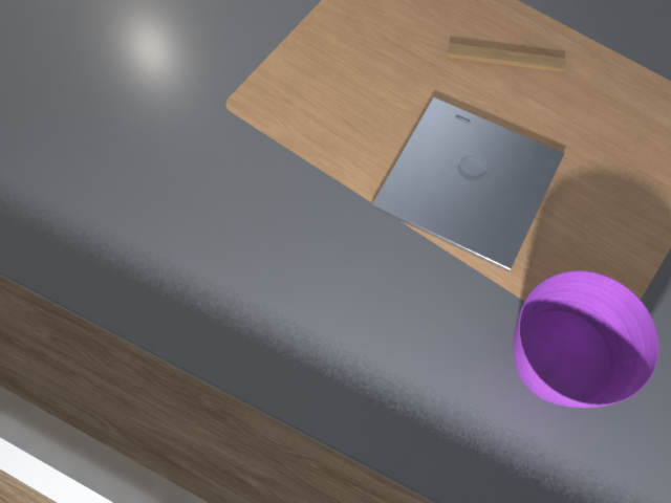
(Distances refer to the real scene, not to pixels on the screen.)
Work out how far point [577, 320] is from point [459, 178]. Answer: 0.224m.
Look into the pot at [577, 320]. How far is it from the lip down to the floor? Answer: 0.088m.
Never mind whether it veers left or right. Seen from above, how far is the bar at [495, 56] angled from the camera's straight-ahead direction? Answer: 81 degrees.
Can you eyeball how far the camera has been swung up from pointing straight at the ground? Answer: 23 degrees.
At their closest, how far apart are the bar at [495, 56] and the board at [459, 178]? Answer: 0.077m.
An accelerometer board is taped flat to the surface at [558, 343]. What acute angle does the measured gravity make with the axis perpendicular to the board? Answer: 0 degrees.
